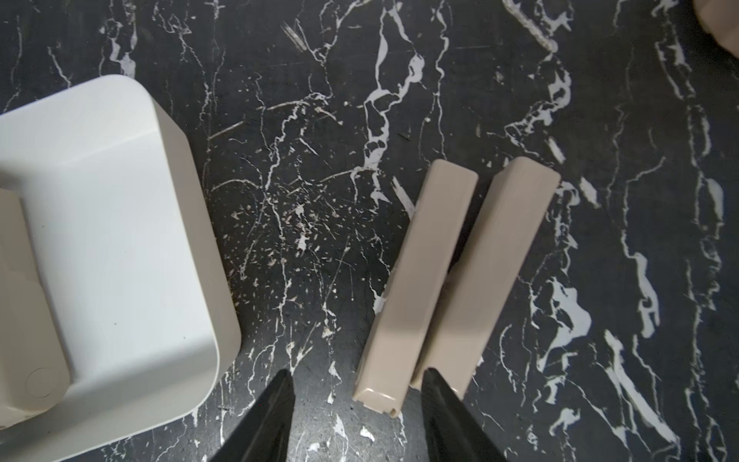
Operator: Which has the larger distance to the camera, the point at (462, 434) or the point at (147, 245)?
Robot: point at (147, 245)
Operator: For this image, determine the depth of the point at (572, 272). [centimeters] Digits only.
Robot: 17.7
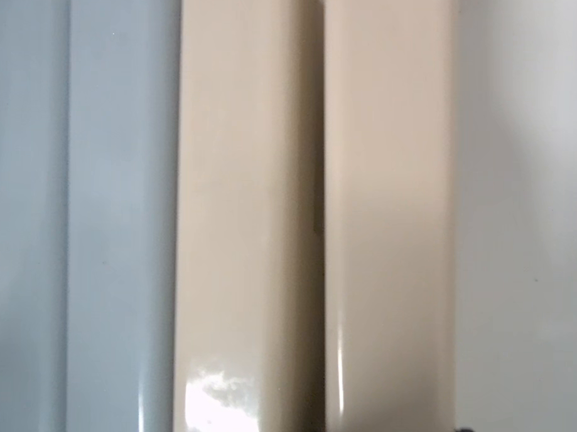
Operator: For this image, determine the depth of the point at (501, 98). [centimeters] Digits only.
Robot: 10.5
